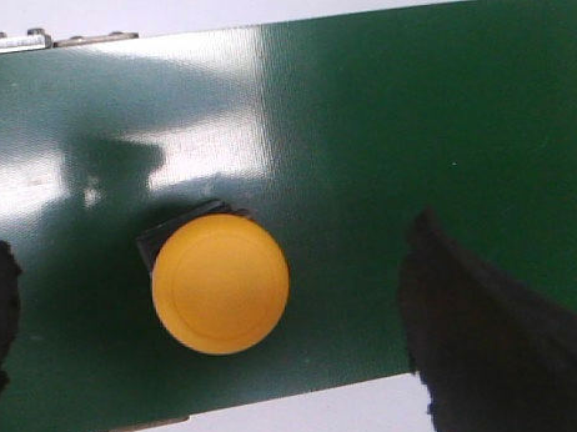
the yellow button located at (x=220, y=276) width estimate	3.6 cm
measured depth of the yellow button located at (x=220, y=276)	15.9 cm
